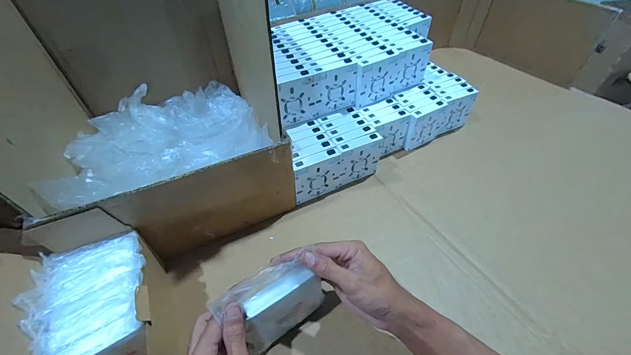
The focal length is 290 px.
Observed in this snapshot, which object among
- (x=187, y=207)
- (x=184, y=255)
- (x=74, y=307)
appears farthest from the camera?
(x=184, y=255)

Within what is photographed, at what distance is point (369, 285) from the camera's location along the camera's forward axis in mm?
300

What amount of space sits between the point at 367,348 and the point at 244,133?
364 millimetres

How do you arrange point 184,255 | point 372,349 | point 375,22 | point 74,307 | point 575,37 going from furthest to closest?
point 575,37, point 375,22, point 184,255, point 372,349, point 74,307

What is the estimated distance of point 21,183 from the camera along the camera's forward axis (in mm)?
304

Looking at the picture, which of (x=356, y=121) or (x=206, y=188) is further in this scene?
(x=356, y=121)

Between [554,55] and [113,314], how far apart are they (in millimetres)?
1062

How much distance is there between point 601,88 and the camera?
5.726 feet

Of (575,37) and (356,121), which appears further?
(575,37)

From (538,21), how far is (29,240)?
3.622 feet

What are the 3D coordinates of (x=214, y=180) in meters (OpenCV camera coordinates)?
(-0.134, 0.004, 0.383)

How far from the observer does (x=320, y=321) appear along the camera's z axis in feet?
1.24

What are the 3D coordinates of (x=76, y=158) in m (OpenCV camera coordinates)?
(-0.338, -0.028, 0.407)

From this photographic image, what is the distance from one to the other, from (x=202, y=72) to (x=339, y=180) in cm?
34.9

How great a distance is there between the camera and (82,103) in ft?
1.63

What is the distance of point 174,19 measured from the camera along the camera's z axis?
505mm

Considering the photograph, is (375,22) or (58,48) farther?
(375,22)

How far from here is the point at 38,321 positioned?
0.924ft

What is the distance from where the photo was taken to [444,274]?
425 mm

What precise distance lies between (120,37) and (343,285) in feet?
1.76

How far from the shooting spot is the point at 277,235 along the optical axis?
0.47m

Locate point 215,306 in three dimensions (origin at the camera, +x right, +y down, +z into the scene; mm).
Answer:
(-101, 130, 289)

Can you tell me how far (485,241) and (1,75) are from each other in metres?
0.67
